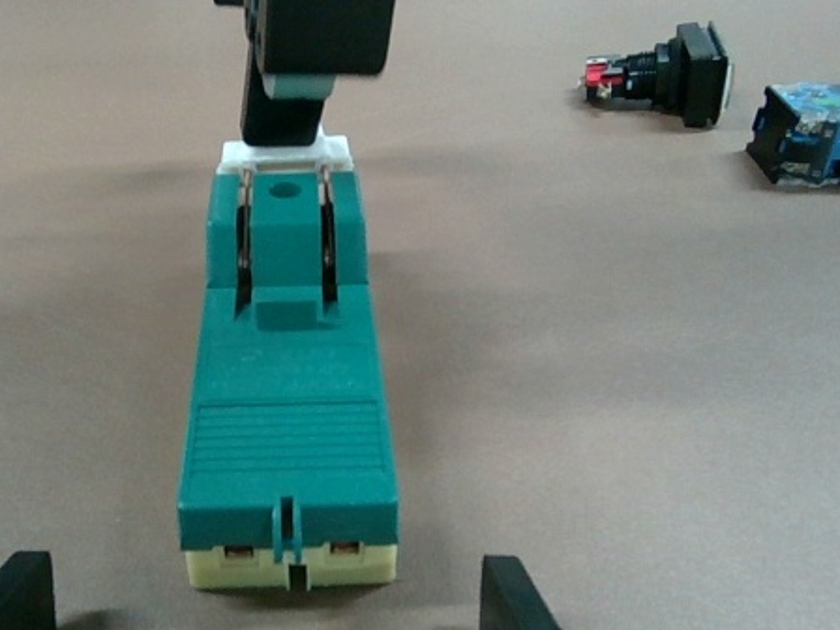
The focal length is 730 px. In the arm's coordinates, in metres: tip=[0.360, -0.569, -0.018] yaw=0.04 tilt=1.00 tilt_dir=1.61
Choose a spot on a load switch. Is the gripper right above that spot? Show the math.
Load switch: pixel (285, 407)
Going straight down, the gripper lands at: (267, 595)
Offset right in the picture: about 0.005 m
Offset up in the picture: about 0.019 m
Picture right, in the arm's axes = (cos(yaw), sin(yaw)) = (cos(0.04), sin(0.04)) = (0.999, 0.040)
Picture up, in the arm's axes = (-sin(yaw), cos(yaw)) = (-0.040, 0.999)
Move = offset right * picture right + offset up * picture up = 0.005 * (0.999, 0.040) + 0.019 * (-0.040, 0.999) = (0.004, 0.019) m
New position = tip + move = (0.360, -0.569) + (0.004, 0.019) = (0.364, -0.550) m
Length of the move = sqrt(0.004^2 + 0.019^2) = 0.019 m
Lined up (within 0.02 m)? 0.019 < 0.02, so yes
